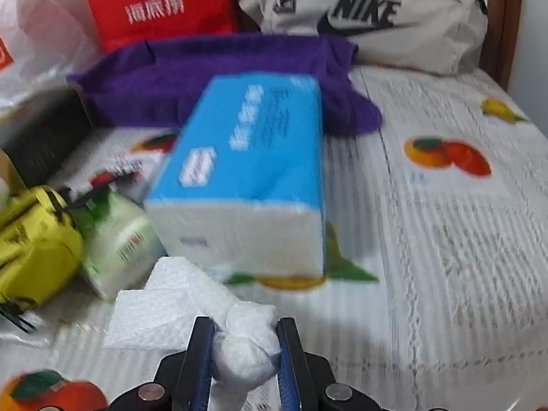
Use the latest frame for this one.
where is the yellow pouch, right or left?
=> left
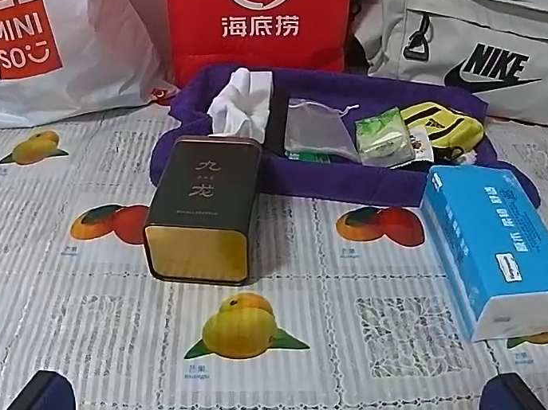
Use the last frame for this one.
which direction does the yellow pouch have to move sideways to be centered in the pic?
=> left
